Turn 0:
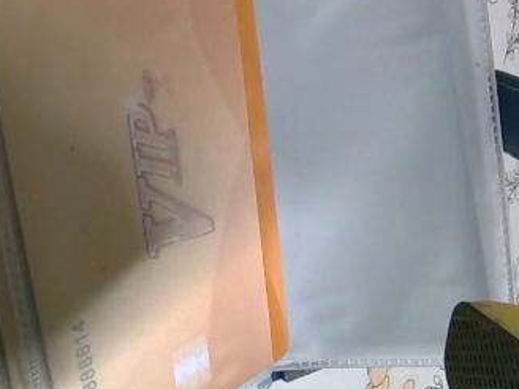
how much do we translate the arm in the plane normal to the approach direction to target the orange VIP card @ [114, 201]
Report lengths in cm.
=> 1.6 left; 1.2 up
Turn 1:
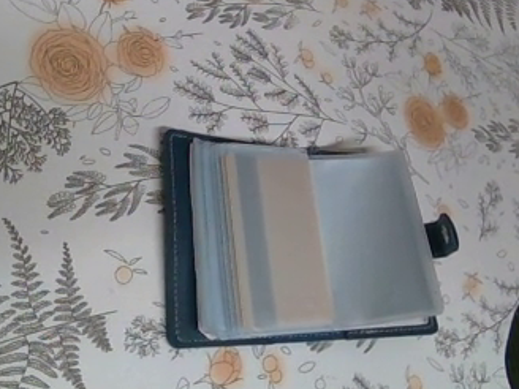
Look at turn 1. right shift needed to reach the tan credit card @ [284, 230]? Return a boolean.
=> true
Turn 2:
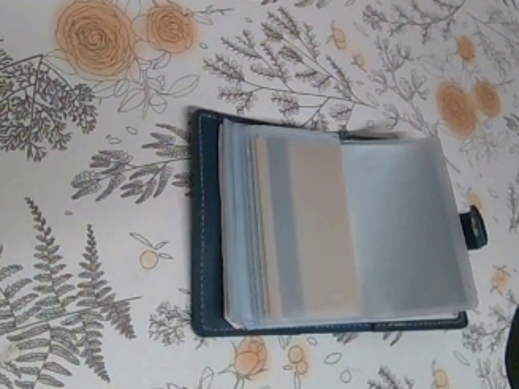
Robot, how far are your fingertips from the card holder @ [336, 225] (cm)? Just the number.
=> 22.9
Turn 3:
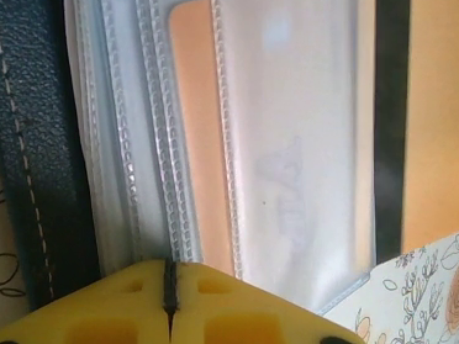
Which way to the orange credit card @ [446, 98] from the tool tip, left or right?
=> right
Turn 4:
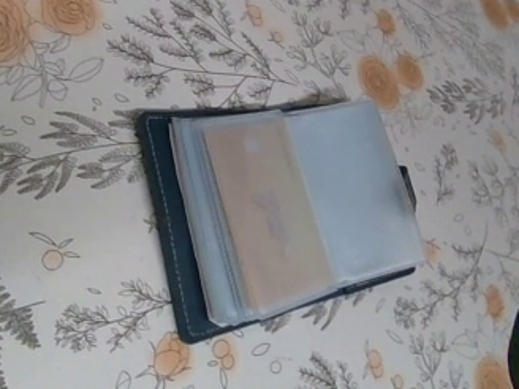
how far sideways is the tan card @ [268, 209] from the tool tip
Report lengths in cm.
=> 3.1 right
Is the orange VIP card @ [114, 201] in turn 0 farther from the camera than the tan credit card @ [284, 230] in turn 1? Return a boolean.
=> false
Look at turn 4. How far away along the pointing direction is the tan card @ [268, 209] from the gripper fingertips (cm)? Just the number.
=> 17.7
